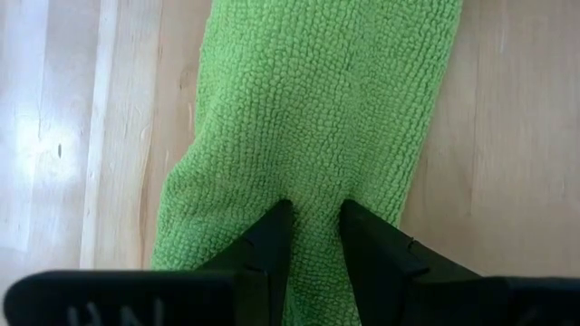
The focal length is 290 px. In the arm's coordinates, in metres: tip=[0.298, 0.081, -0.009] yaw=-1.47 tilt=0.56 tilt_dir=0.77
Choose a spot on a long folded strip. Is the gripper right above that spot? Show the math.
Long folded strip: at (316, 91)
Where the gripper would land: (319, 217)
Gap right in the image ≈ 0.003 m
Gap up in the image ≈ 0.044 m
Image right, in the arm's axes = (cos(yaw), sin(yaw)) = (cos(-1.47), sin(-1.47)) = (0.101, -0.995)
Image up, in the arm's axes = (-sin(yaw), cos(yaw)) = (0.995, 0.101)
Move = gap right * image right + gap up * image up = 0.003 * (0.101, -0.995) + 0.044 * (0.995, 0.101) = (0.044, 0.001) m
Target = tip + move = (0.298, 0.081) + (0.044, 0.001) = (0.342, 0.082) m
Length of the move = sqrt(0.044^2 + 0.001^2) = 0.044 m
Lined up (within 0.02 m)? 0.044 >= 0.02, so no
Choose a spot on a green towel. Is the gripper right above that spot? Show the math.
Green towel: at (315, 196)
Where the gripper would land: (319, 217)
Gap right in the image ≈ 0.002 m
Gap up in the image ≈ 0.009 m
Image right, in the arm's axes = (cos(yaw), sin(yaw)) = (cos(-1.47), sin(-1.47)) = (0.101, -0.995)
Image up, in the arm's axes = (-sin(yaw), cos(yaw)) = (0.995, 0.101)
Move = gap right * image right + gap up * image up = 0.002 * (0.101, -0.995) + 0.009 * (0.995, 0.101) = (0.009, -0.001) m
Target = tip + move = (0.298, 0.081) + (0.009, -0.001) = (0.307, 0.080) m
Length of the move = sqrt(0.009^2 + (-0.001)^2) = 0.009 m
Lined up (within 0.02 m)? 0.009 < 0.02, so yes
